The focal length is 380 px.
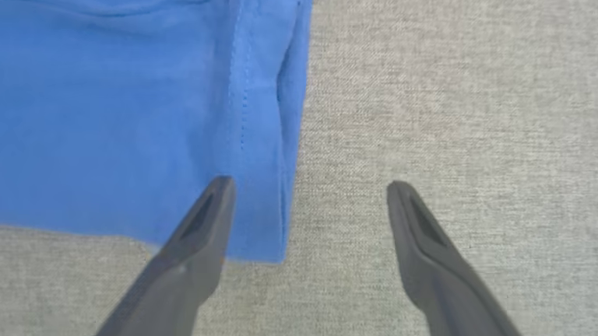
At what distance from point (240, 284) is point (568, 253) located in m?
0.12

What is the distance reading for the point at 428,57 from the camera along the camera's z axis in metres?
0.14

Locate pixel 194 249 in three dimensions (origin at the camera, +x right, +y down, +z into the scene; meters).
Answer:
(-0.022, 0.017, 0.081)

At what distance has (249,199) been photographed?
0.430ft

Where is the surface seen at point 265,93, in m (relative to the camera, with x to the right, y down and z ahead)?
(-0.011, -0.025, 0.128)

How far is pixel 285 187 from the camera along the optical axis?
0.14m

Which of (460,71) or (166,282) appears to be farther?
(460,71)

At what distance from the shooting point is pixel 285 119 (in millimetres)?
136

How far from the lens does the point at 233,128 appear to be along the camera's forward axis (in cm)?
12.9

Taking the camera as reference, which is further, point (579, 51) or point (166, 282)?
point (579, 51)

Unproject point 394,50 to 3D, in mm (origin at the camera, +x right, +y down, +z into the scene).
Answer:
(36, -44, 142)

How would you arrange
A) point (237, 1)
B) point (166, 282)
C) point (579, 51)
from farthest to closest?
point (579, 51), point (237, 1), point (166, 282)

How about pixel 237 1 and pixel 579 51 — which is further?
pixel 579 51

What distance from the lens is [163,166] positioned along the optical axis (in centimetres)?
13.6

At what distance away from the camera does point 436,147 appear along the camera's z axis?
0.14m

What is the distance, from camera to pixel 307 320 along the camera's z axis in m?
0.14

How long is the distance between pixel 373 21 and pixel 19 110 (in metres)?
0.14

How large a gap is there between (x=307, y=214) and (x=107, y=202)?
0.07 metres

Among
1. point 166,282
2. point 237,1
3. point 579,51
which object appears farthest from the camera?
point 579,51

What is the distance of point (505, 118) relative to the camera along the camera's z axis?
14.3 cm

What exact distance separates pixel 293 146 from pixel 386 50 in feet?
0.17

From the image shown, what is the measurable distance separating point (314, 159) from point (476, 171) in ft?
0.20

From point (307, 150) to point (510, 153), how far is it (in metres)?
0.08
